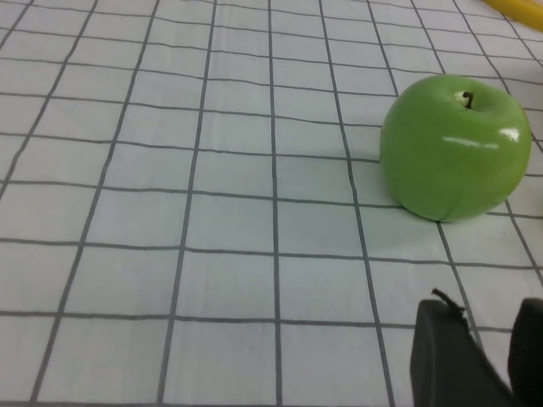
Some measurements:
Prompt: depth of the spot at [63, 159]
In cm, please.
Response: Roughly 29.1 centimeters.

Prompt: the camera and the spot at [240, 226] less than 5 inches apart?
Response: no

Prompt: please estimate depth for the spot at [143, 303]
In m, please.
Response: Roughly 0.232 meters from the viewpoint.

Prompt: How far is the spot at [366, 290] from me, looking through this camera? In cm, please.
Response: Somewhere near 25.3 centimeters.

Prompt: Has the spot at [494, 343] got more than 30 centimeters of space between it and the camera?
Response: no

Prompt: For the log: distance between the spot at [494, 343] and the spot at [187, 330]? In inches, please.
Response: 5.7 inches or so.

